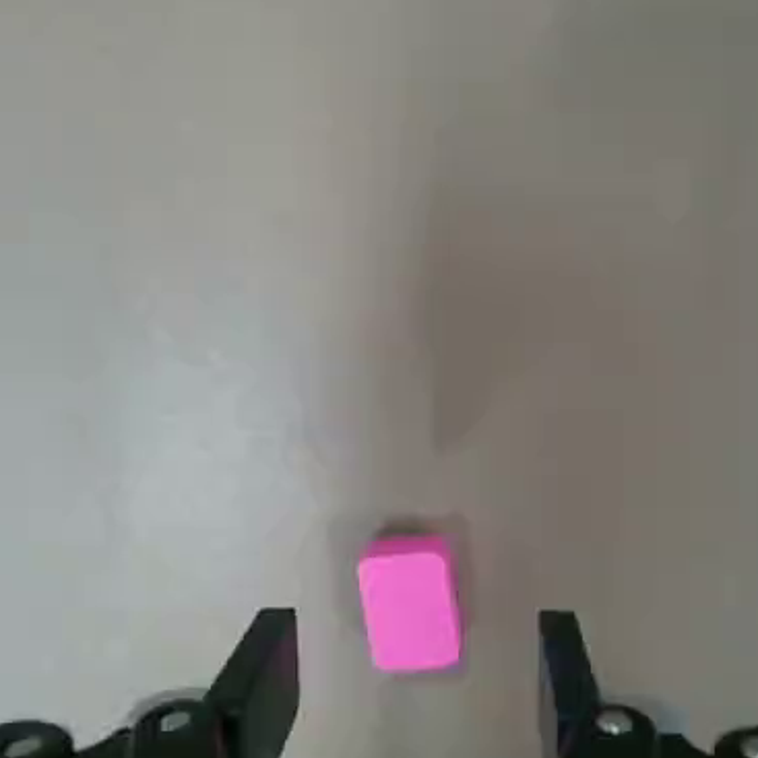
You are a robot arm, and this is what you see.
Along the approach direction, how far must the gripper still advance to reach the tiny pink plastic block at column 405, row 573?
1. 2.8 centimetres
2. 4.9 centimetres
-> 2
